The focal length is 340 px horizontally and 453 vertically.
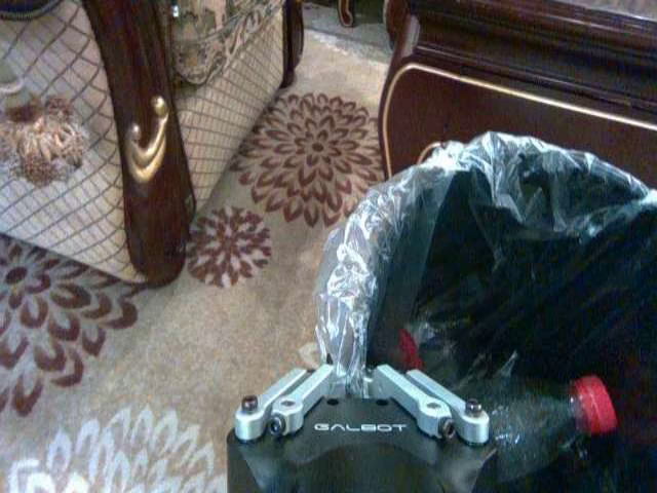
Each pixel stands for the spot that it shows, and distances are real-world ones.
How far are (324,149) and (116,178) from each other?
631 millimetres

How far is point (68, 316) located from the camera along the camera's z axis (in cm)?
67.2

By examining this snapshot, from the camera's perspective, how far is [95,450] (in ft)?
1.796

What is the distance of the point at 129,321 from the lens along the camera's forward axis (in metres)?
0.681

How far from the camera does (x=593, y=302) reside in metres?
0.224

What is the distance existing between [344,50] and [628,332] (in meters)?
1.447

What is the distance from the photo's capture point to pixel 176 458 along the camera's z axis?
553mm

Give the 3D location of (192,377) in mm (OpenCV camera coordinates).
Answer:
(-272, 189, 633)

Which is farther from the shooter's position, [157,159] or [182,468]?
[157,159]

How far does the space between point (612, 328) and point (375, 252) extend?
0.569ft

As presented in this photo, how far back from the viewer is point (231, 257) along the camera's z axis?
80.1 centimetres

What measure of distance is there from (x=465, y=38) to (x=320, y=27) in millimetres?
1265

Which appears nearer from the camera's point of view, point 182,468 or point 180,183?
point 182,468

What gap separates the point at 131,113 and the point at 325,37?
1.181 m

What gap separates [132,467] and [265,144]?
2.418 feet

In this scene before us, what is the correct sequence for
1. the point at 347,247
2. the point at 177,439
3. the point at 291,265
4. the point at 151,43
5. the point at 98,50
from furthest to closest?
1. the point at 291,265
2. the point at 177,439
3. the point at 151,43
4. the point at 98,50
5. the point at 347,247

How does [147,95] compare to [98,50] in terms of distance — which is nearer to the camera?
[98,50]

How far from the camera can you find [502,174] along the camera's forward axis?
0.203 m

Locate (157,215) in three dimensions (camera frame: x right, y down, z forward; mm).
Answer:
(-341, -46, 637)

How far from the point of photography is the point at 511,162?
200 mm

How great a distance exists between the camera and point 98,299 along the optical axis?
27.65 inches

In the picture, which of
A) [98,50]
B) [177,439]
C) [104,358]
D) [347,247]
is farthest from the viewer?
[104,358]

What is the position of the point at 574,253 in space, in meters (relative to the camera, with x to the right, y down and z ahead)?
(0.159, 0.003, 0.216)
